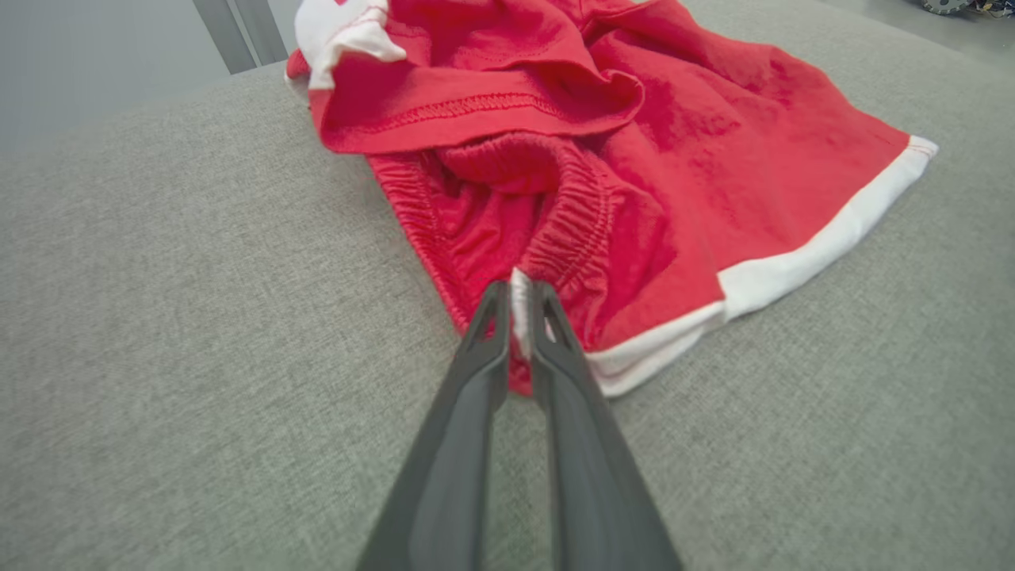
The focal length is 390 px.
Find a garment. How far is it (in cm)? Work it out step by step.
Pixel: (618, 157)
Edges: (297, 40), (810, 277)
Apparent size = sqrt((810 - 297)**2 + (277 - 40)**2) = 565 px
Real size ~ 20.1 cm
Depth = focal length * real size / apparent size = 390 * 20.1 / 565 = 13.9 cm
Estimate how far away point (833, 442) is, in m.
0.11
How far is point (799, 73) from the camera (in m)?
0.20
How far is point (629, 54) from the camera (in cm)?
18.1
